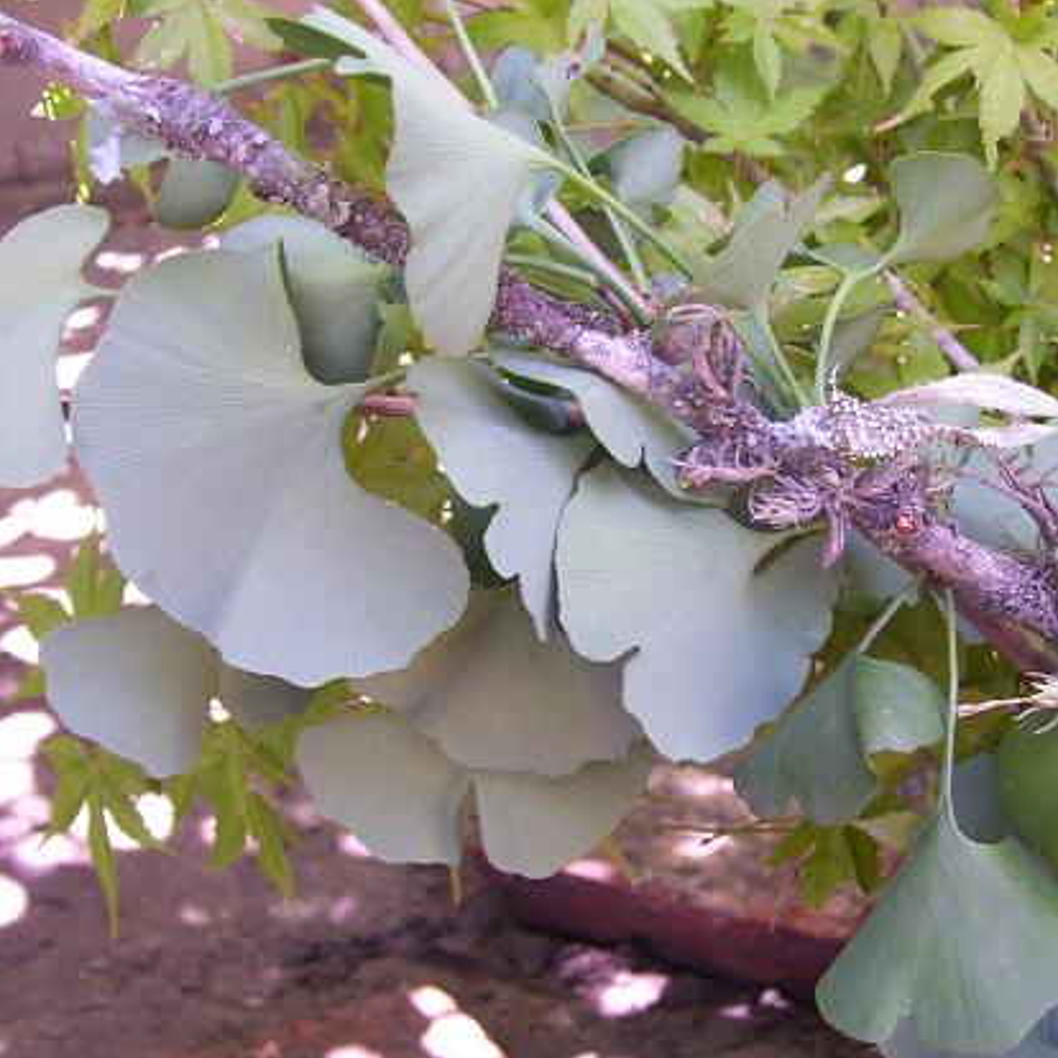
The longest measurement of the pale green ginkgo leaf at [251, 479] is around 8.7 centimeters.
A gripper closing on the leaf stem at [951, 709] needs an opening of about 0.2 centimeters.
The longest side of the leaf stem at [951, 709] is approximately 4.6 centimeters.
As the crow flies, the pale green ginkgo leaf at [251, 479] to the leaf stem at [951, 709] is 14.3 centimeters.
